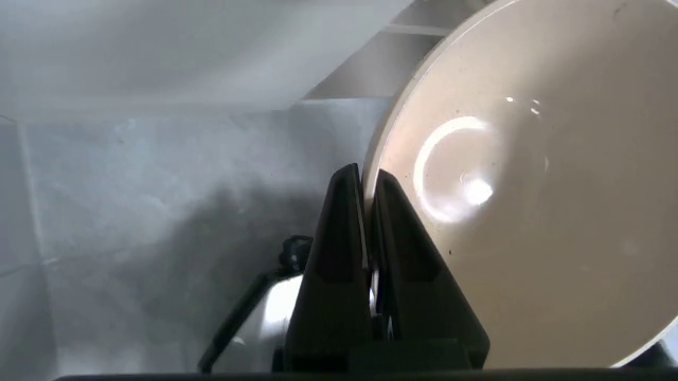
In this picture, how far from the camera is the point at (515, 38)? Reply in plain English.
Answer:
The depth of the point at (515, 38) is 12.7 centimetres.
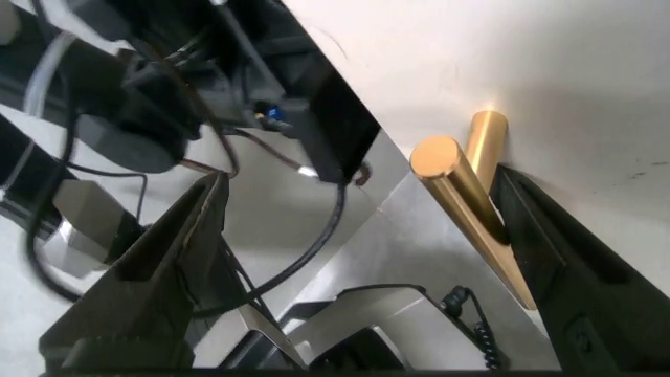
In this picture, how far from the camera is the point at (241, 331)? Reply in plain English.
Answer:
The depth of the point at (241, 331) is 51.3 centimetres.
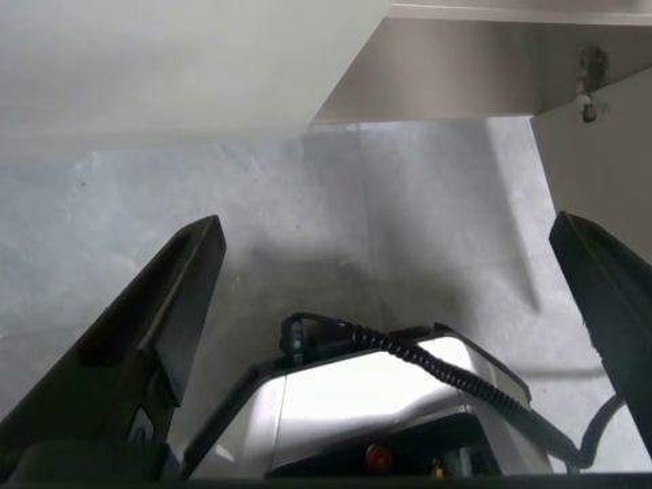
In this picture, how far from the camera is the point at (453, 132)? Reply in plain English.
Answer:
The depth of the point at (453, 132) is 76.3 centimetres.
